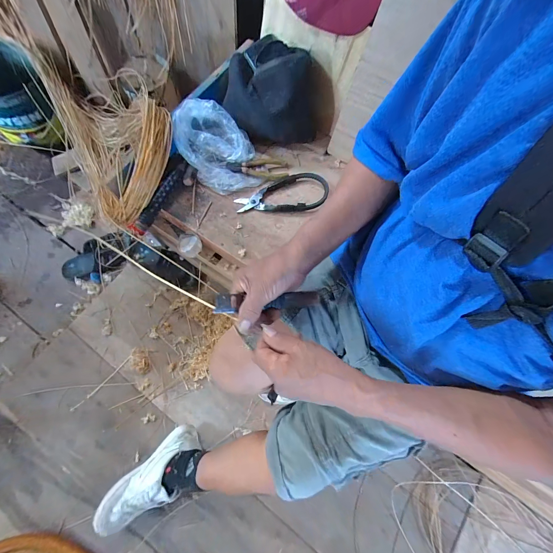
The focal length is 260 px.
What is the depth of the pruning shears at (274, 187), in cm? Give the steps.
Opposite edges: (233, 202), (329, 186)
Actual size parallel to the image plane ≈ 23.0 cm
Size in the image = √((329 - 233)² + (202 - 186)²) = 97 px
Depth = focal length · actual size / size in the image = 260 · 23.0 / 97 = 61.6 cm
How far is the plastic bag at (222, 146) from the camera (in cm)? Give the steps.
Opposite edges: (184, 100), (249, 188)
Actual size parallel to the image plane ≈ 25.0 cm
Size in the image = √((249 - 184)² + (188 - 100)²) = 109 px
Depth = focal length · actual size / size in the image = 260 · 25.0 / 109 = 59.6 cm
